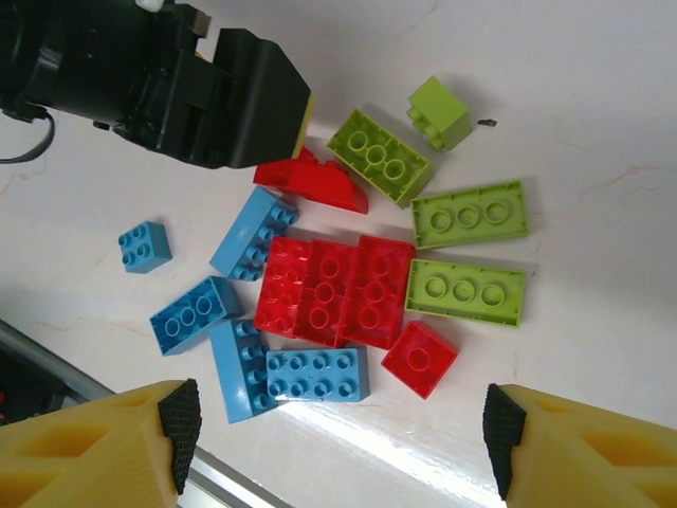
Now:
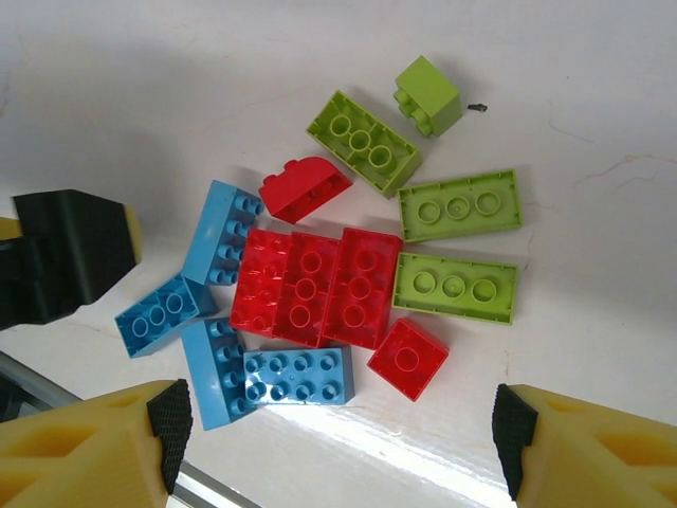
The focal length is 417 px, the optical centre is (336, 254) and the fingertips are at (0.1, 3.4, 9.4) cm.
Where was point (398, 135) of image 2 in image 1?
[411, 150]
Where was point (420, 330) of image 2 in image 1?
[431, 332]
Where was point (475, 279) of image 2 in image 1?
[484, 284]
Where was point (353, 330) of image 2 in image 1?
[368, 331]
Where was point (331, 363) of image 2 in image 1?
[347, 362]
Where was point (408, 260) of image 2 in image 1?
[421, 266]
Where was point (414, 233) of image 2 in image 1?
[426, 240]
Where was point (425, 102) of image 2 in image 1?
[436, 118]
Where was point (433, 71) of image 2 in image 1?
[443, 89]
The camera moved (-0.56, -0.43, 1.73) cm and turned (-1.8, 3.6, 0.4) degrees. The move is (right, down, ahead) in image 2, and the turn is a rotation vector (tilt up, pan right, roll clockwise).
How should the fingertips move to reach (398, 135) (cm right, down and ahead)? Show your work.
In image 1: (411, 150)
Lens distortion: small
Without the rotation = (411, 150) rotated by (1.8, -3.6, -0.4) degrees = (384, 137)
Disparity in x = 384 - 398 = -14 px
Pixels from centre = 384 - 336 = 48 px
Depth = (focal length · move right - pixels from centre · move ahead) / disparity = (417 · (-0.56) - 48 · 1.73) / (-14) = (-233.52 - 83.04) / (-14) = -316.56 / (-14) = 22.6 cm
Right of the camera = (x - centre x) · depth / focal length = (398 - 336) · 22.6 / 417 = 3.4 cm
Down from the camera = (y - centre y) · depth / focal length = (135 - 254) · 22.6 / 417 = -6.4 cm
From the fingertips = (right, down, depth) - fingertips = (3.4, -6.4, 22.6) - (0.1, 3.4, 9.4) = (3.3, -9.8, 13.2) cm
Would the fingertips close on that exact spot? no
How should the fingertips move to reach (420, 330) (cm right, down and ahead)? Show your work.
In image 1: (431, 332)
Lens distortion: small
Without the rotation = (431, 332) rotated by (1.8, -3.6, -0.4) degrees = (404, 317)
Disparity in x = 404 - 420 = -16 px
Pixels from centre = 404 - 336 = 68 px
Depth = (focal length · move right - pixels from centre · move ahead) / disparity = (417 · (-0.56) - 68 · 1.73) / (-16) = (-233.52 - 117.64) / (-16) = -351.16 / (-16) = 21.9 cm
Right of the camera = (x - centre x) · depth / focal length = (420 - 336) · 21.9 / 417 = 4.4 cm
Down from the camera = (y - centre y) · depth / focal length = (330 - 254) · 21.9 / 417 = 4.0 cm
From the fingertips = (right, down, depth) - fingertips = (4.4, 4.0, 21.9) - (0.1, 3.4, 9.4) = (4.3, 0.6, 12.5) cm
Would the fingertips close on that exact spot? no
